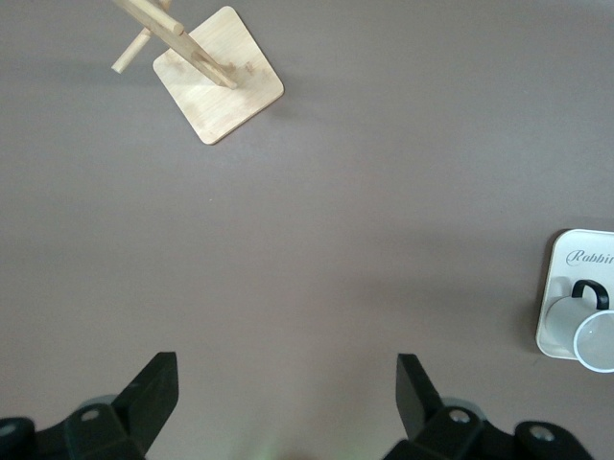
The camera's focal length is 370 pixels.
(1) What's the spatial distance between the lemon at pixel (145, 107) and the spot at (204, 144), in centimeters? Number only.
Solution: not in the image
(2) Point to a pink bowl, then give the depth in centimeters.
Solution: not in view
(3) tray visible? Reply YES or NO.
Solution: YES
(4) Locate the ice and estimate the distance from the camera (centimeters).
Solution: not in the image
